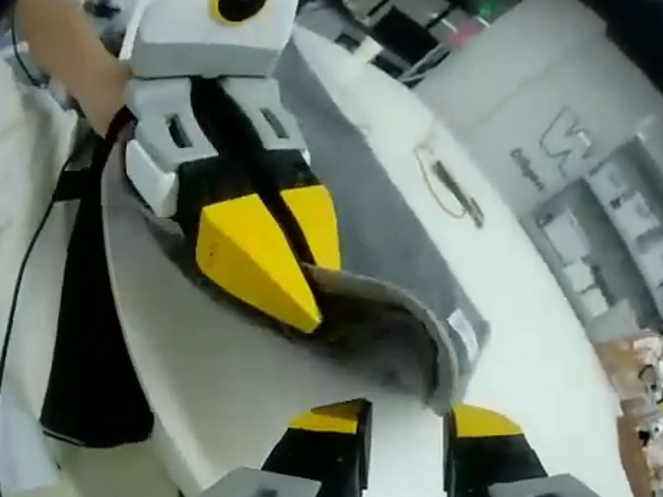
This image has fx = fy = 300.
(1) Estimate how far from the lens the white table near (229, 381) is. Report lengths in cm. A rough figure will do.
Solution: 14 cm
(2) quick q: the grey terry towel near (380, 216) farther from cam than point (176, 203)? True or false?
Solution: true
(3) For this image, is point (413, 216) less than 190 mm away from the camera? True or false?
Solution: false
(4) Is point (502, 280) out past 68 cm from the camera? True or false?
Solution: false
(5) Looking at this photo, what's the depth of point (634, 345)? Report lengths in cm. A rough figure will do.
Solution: 69 cm
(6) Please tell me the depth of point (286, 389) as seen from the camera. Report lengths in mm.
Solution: 152 mm
